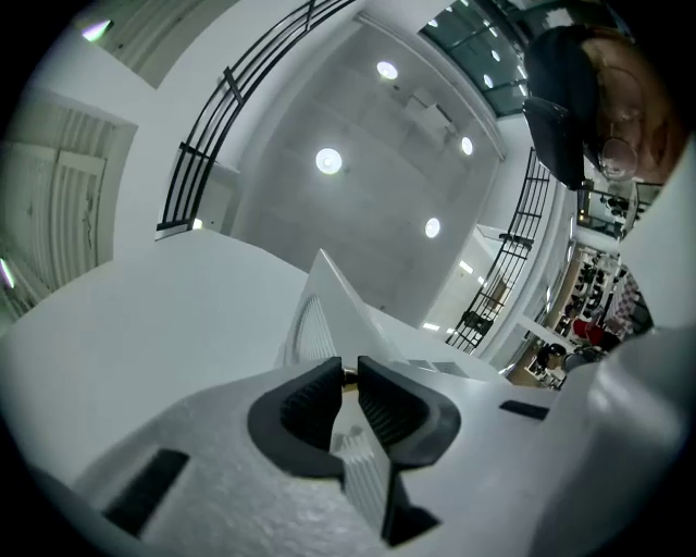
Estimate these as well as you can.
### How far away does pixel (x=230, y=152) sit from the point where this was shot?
6.5 feet

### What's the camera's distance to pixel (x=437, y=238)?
16.9 feet

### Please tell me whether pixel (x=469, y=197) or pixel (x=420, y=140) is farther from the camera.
Pixel (x=469, y=197)

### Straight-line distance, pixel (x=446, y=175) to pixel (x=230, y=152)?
19.3 feet

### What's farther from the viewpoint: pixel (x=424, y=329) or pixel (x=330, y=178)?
Pixel (x=424, y=329)

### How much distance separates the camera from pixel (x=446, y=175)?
14.5 feet

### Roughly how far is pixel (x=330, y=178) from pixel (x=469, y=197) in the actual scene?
15.9 feet

